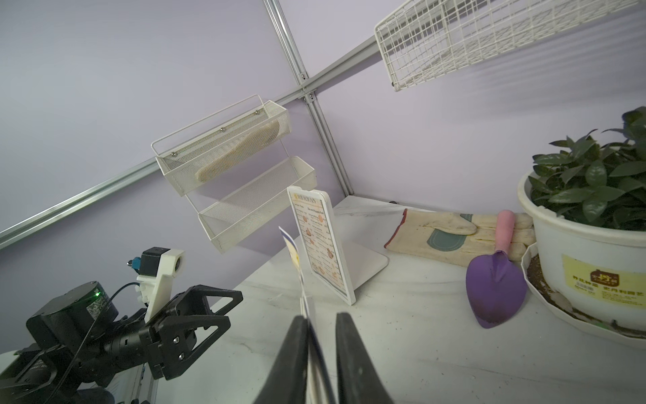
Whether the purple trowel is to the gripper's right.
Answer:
Yep.
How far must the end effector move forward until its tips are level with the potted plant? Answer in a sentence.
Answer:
In the gripper's forward direction, the gap from the tips to the potted plant measures 13.0 cm.
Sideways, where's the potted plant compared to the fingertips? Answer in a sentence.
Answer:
The TCP must translate sideways to align with the potted plant, by 24.5 cm to the right.
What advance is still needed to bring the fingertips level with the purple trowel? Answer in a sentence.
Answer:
Along where the gripper points, the separation between its tips and the purple trowel is 17.7 cm.
